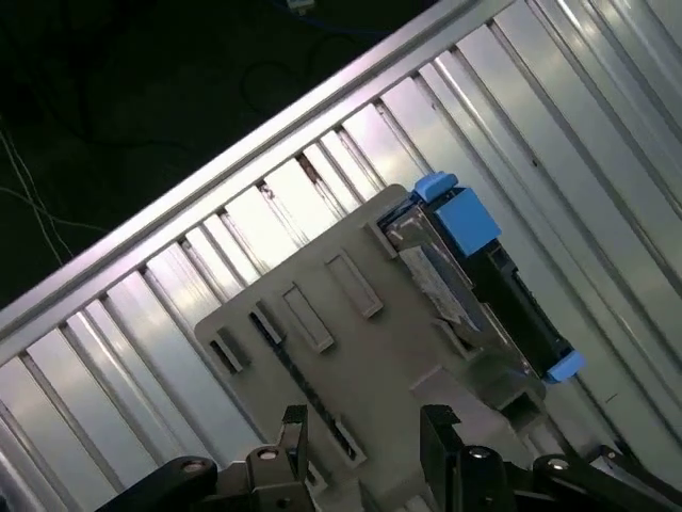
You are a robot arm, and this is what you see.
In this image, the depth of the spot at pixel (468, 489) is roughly 0.095 metres.
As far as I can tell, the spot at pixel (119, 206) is 1.177 metres from the camera.
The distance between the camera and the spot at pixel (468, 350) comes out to 0.311 metres.
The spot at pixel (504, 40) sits 0.362 metres from the camera.
